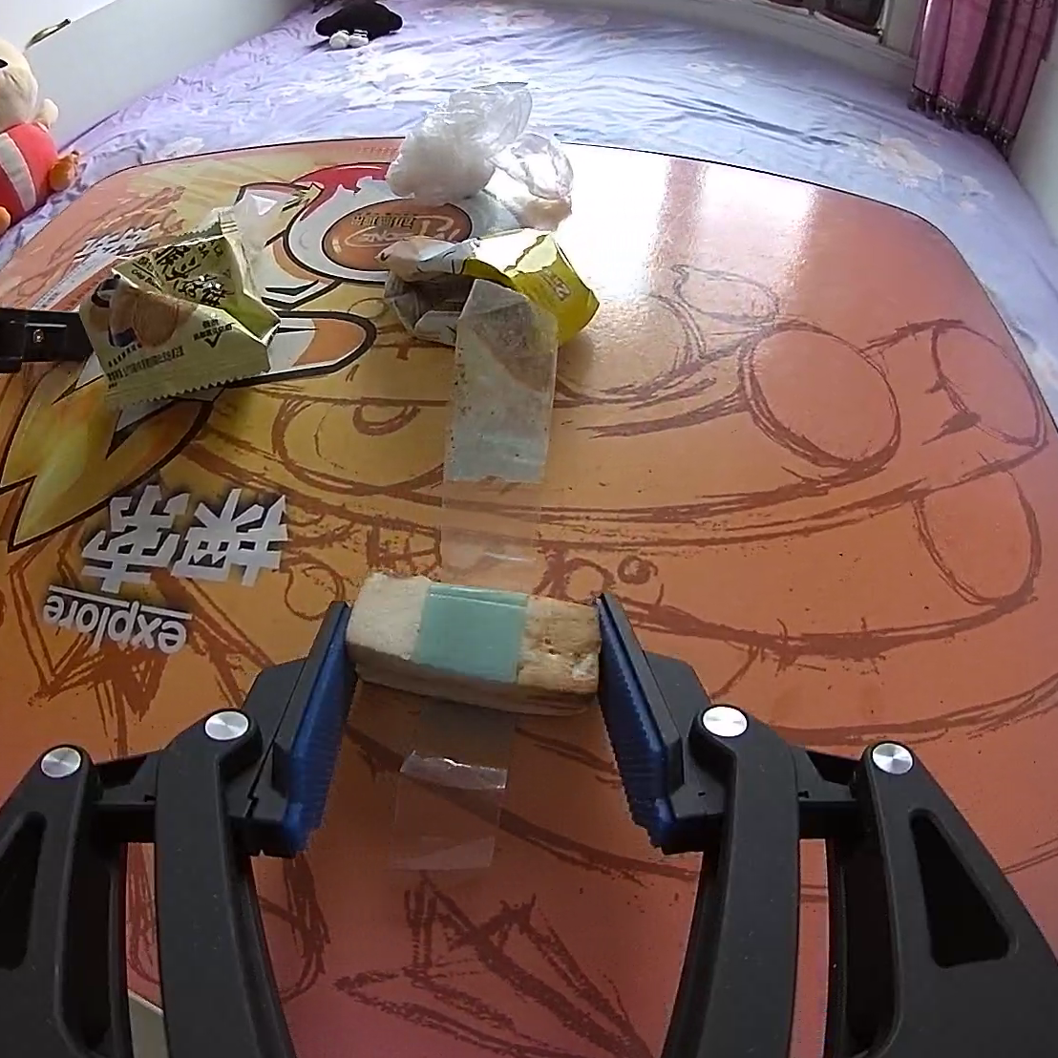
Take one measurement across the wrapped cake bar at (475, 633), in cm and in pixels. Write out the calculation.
Actual span ≈ 2.2 cm
Edge pixels: (464, 702), (483, 589)
Apparent span = √((483 - 464)² + (702 - 589)²) = 115 px
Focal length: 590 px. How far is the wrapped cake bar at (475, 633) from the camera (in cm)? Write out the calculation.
Depth = focal length · actual span / apparent span = 590 · 2.2 / 115 = 11.3 cm
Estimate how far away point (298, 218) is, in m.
0.247
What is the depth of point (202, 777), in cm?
6.4
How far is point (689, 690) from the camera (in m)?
0.086
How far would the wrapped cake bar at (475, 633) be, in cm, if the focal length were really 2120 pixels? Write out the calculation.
Depth = focal length · actual span / apparent span = 2120 · 2.2 / 115 = 40.6 cm
